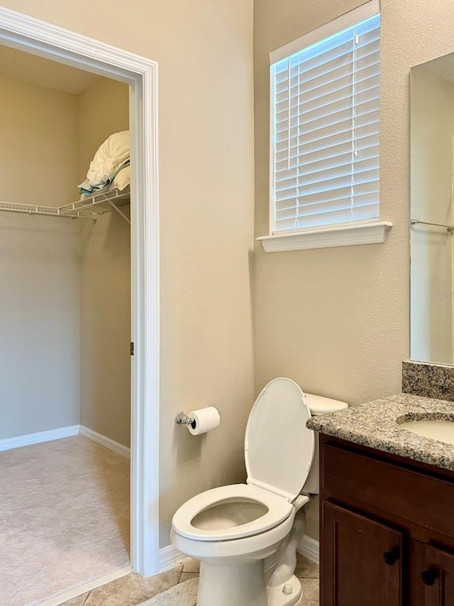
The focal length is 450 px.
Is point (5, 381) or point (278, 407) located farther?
point (5, 381)

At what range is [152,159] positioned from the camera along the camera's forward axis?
6.28 feet

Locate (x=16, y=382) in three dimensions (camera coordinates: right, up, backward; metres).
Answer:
(-1.62, -0.61, -3.49)

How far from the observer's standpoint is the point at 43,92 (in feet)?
11.7

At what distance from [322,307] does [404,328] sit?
40 cm

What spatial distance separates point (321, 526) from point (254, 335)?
1.12 m

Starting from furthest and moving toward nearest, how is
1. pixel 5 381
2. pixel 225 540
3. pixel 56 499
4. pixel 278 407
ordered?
pixel 5 381 > pixel 56 499 > pixel 278 407 > pixel 225 540

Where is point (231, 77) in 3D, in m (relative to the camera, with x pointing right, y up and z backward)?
(0.02, 1.12, -2.21)

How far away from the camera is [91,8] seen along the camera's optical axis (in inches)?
68.5

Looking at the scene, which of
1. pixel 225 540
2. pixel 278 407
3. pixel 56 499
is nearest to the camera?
pixel 225 540

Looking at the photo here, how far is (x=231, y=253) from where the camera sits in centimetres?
225

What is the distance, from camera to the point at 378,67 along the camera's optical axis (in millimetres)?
1785

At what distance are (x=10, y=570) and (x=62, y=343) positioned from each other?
1977 mm

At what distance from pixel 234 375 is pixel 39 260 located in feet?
7.07

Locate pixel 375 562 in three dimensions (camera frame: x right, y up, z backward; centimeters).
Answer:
(40, -70, -123)

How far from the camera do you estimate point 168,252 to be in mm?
1987

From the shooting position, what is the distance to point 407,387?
169 centimetres

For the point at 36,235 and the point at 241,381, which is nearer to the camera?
the point at 241,381

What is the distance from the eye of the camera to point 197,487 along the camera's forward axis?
213 cm

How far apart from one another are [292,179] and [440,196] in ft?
2.42

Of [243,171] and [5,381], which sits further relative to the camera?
[5,381]

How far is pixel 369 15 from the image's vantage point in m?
1.79

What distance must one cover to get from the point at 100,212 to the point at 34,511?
6.86 feet
